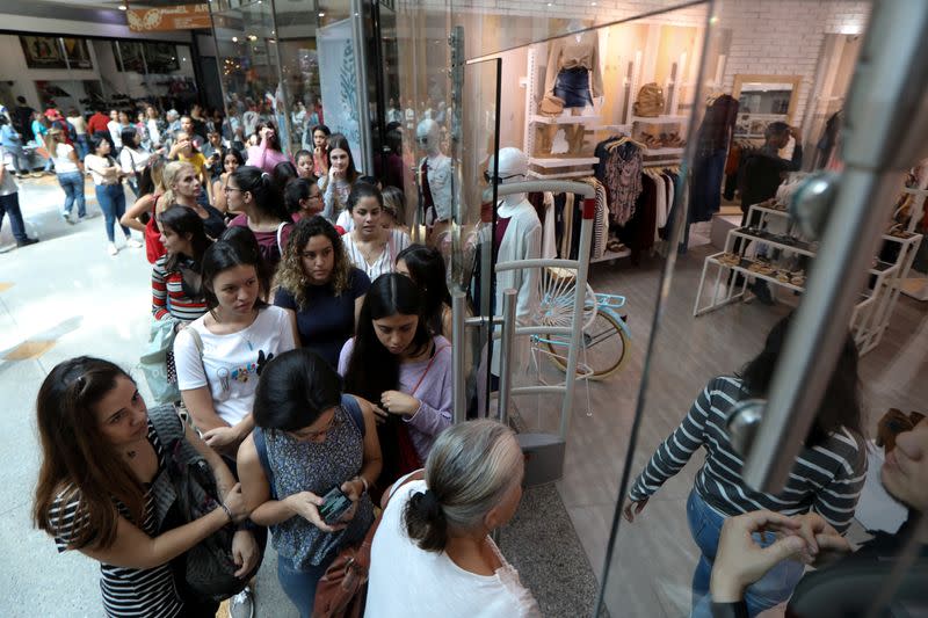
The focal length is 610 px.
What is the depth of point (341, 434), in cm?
260.1
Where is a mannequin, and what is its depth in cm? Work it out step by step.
Position in the image: (515, 247)
Opposite edges: (515, 150), (515, 365)
Size in pixels = 365 - 150 = 215 px
Real size ≈ 131.0 cm
Depth = focal length · real size / size in pixels = 610 · 131.0 / 215 = 371.7 cm
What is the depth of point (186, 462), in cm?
268.6
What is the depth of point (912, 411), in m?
1.232
